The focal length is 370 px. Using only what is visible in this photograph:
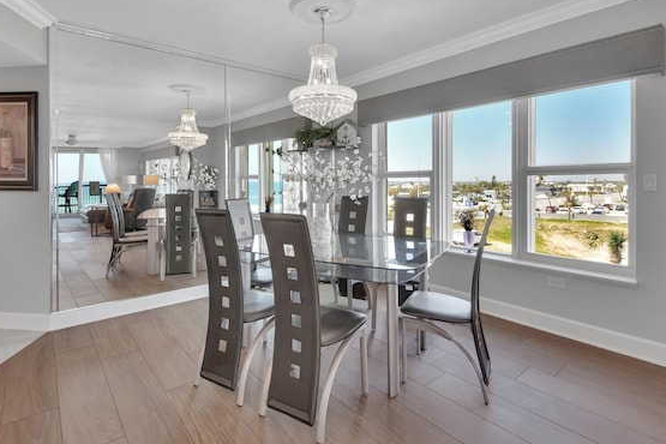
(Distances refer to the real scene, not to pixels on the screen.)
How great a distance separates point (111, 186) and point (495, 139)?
12.1ft

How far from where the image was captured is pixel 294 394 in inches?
72.5

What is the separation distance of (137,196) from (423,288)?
2.88 m

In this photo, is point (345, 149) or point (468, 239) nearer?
point (468, 239)

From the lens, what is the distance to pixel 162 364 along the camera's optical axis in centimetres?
246

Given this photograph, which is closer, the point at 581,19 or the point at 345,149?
the point at 581,19

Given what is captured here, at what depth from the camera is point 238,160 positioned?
4.38 meters

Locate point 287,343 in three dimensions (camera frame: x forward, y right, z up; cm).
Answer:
(187, -23, -62)

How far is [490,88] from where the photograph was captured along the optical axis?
3.21 metres

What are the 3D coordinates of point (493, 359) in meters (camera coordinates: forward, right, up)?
(2.54, 1.11, -0.95)

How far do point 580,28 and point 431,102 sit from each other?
1.28m

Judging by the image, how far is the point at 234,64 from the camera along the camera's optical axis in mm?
4021

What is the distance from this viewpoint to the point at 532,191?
3219mm

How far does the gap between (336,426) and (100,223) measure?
2.92 meters

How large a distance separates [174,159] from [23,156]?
124 centimetres

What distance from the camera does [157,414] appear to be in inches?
75.0

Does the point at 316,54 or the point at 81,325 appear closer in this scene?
the point at 316,54

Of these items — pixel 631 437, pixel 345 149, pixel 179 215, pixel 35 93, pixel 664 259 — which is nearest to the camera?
pixel 631 437

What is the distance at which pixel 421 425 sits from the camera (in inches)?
72.1

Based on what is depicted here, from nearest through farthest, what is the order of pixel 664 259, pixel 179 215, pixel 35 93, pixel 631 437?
pixel 631 437 < pixel 664 259 < pixel 35 93 < pixel 179 215

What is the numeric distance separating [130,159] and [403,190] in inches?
115

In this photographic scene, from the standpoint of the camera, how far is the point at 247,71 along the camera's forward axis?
4186mm

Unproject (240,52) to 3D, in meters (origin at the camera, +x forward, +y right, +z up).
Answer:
(3.70, -0.94, 1.73)
